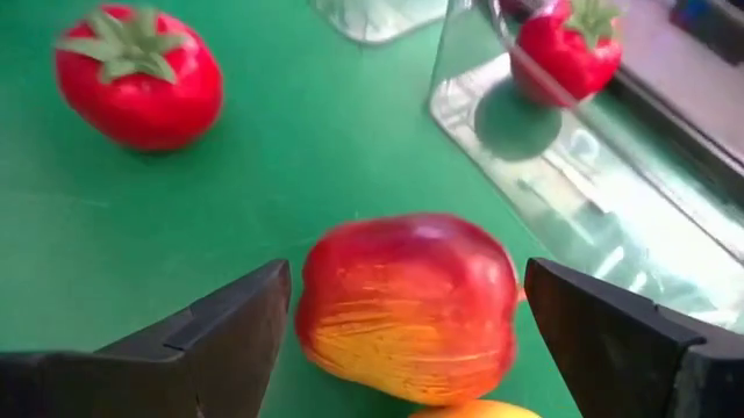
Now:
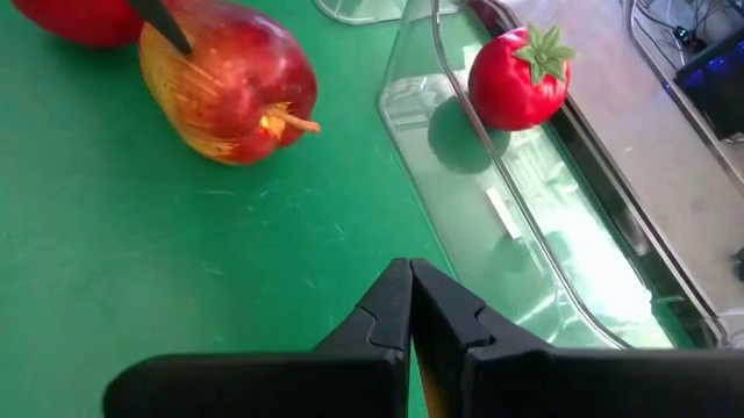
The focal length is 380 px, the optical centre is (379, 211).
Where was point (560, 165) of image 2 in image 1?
[624, 126]
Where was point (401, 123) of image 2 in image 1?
[454, 121]
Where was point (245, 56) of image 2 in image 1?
moved
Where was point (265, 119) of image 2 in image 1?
moved
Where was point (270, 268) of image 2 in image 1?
hidden
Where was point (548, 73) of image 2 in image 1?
[600, 36]
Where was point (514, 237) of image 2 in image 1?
[605, 211]
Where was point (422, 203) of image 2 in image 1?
[503, 197]
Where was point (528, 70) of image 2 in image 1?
[579, 38]
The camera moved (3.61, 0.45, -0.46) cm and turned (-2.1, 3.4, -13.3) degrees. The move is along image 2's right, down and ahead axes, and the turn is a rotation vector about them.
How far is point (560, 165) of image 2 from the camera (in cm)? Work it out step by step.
Same point in image 1: (624, 126)
Lens distortion: small
Without the rotation = (624, 126) rotated by (2.1, -3.4, 13.3) degrees = (609, 169)
Parallax in x = 609 - 560 = 49 px
Pixels from centre = 609 - 379 = 230 px
Depth = (focal length · move right - pixels from centre · move ahead) / parallax = (380 · 3.61 - 230 · (-0.46)) / 49 = (1371.8 - (-105.8)) / 49 = 1477.6 / 49 = 30.2 cm
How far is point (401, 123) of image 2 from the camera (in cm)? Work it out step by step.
Same point in image 1: (454, 121)
Lens distortion: small
Without the rotation = (454, 121) rotated by (2.1, -3.4, 13.3) degrees = (452, 124)
Parallax in x = 452 - 401 = 51 px
Pixels from centre = 452 - 379 = 73 px
Depth = (focal length · move right - pixels from centre · move ahead) / parallax = (380 · 3.61 - 73 · (-0.46)) / 51 = (1371.8 - (-33.58)) / 51 = 1405.38 / 51 = 27.6 cm
